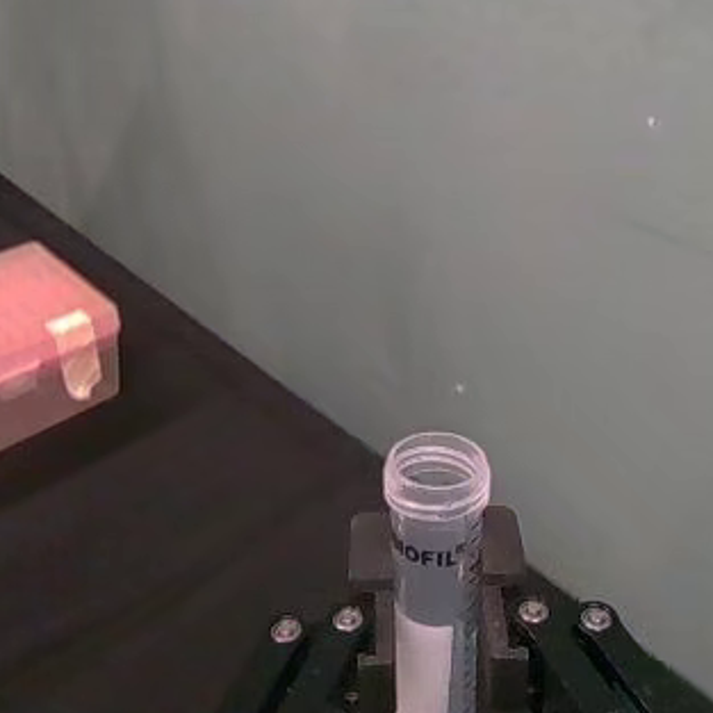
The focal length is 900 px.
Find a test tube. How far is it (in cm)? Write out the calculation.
Pixel: (445, 520)
Edges: (395, 577), (479, 577)
Size in pixels = 479 − 395 = 84 px
True size ≈ 1.4 cm
Depth = focal length × true size / size in pixels = 900 × 1.4 / 84 = 15.0 cm
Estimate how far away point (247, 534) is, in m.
0.39
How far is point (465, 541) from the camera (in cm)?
14.6
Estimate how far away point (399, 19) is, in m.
0.80
